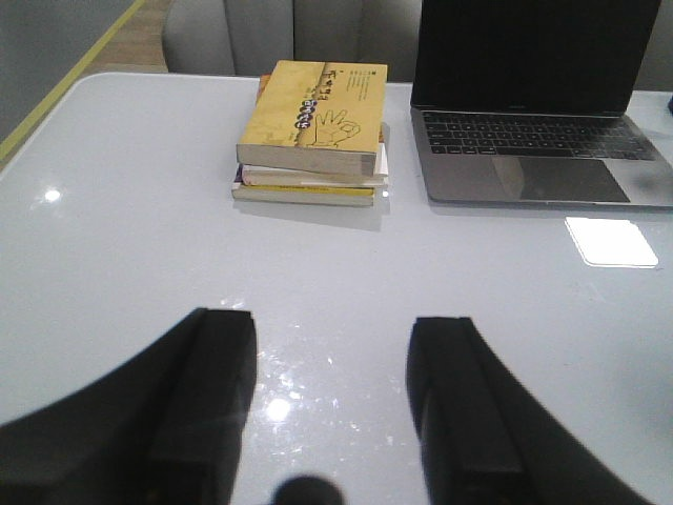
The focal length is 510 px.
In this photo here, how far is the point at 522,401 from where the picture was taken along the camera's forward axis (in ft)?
0.280

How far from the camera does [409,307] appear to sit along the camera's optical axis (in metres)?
0.454

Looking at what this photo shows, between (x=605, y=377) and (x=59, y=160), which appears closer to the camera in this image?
(x=605, y=377)

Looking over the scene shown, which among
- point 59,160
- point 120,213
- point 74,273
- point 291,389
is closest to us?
point 291,389

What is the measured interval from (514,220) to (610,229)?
0.098 meters

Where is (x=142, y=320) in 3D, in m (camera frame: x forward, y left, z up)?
(0.432, 0.162, -0.076)

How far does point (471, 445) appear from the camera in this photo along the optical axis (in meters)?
0.075

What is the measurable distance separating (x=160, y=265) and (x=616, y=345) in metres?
0.404

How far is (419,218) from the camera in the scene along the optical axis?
0.549 metres

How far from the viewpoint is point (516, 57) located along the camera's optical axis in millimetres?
681

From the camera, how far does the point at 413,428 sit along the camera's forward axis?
0.367 metres

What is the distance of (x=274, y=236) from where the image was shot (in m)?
0.518

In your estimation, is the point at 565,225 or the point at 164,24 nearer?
the point at 565,225

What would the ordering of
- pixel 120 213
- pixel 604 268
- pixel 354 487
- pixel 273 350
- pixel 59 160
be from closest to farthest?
pixel 354 487, pixel 273 350, pixel 604 268, pixel 120 213, pixel 59 160

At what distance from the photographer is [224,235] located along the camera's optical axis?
515mm

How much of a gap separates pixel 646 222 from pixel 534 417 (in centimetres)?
56.3

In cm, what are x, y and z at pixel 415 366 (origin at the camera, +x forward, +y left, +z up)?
(10.4, -1.6, -2.8)

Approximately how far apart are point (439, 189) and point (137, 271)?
322mm

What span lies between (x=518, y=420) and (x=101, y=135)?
0.666 meters

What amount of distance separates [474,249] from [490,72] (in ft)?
0.977

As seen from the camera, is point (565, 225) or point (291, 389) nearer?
point (291, 389)

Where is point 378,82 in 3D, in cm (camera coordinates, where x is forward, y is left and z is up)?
(63.2, -5.0, 17.9)

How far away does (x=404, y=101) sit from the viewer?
0.743 metres
